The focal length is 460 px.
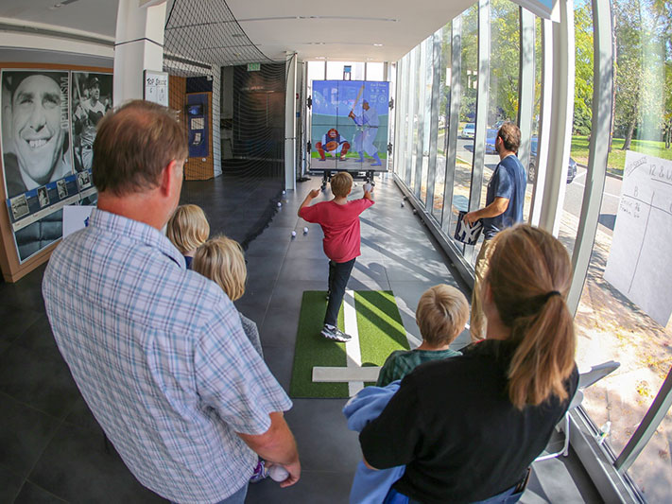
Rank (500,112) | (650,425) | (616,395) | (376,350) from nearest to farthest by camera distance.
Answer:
(650,425) < (616,395) < (376,350) < (500,112)

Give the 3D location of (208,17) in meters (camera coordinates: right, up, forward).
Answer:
(-1.62, 2.98, 5.84)

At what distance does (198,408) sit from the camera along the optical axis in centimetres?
111

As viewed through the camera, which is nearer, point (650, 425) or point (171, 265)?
point (171, 265)

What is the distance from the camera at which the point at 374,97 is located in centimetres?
871

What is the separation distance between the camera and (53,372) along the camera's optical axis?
3.58m

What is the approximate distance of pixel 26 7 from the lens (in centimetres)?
320

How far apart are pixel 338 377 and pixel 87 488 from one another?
1674 mm

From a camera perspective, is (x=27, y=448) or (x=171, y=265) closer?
(x=171, y=265)

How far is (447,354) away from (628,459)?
4.15 feet

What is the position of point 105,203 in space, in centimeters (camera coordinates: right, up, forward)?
(-53, 11, 105)

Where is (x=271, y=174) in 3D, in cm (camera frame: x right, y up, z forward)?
(-186, 224, 1330)

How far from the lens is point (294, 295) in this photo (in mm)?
4840

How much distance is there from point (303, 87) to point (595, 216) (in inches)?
380

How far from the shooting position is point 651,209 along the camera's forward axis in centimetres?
223

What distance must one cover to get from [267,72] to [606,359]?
40.6ft

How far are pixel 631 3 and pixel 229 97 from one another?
12.4 meters

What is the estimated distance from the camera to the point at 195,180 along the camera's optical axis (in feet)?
39.4

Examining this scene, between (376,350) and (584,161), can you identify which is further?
(376,350)

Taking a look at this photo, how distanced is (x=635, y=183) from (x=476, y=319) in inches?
54.2

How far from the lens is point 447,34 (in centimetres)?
685

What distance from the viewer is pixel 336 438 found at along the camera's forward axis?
2793 millimetres

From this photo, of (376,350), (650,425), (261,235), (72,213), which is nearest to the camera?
(650,425)
